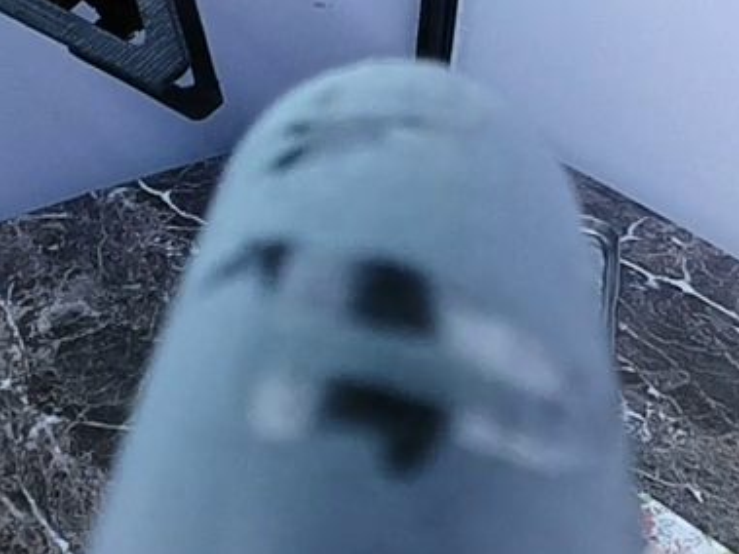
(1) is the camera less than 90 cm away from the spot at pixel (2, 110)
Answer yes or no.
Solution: yes
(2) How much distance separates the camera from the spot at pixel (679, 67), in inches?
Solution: 20.4 in
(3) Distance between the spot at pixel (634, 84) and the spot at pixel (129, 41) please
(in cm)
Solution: 49.5 cm
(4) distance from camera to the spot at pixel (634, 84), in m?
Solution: 0.560 m
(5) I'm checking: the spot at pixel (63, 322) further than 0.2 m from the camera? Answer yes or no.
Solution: yes
